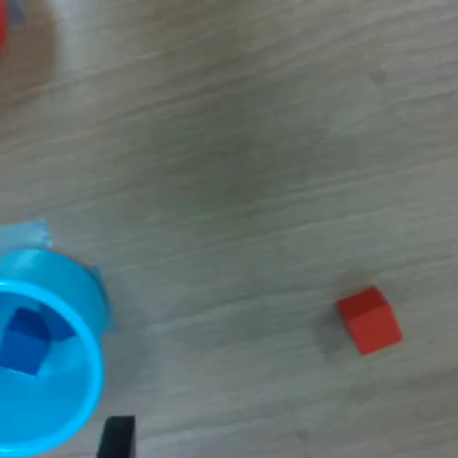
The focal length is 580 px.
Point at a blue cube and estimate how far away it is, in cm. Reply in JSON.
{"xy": [25, 343], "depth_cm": 33.2}
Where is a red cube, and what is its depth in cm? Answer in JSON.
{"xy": [366, 312], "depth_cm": 33.4}
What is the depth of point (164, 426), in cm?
38.5
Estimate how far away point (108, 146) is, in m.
0.33
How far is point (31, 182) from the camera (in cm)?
33.8
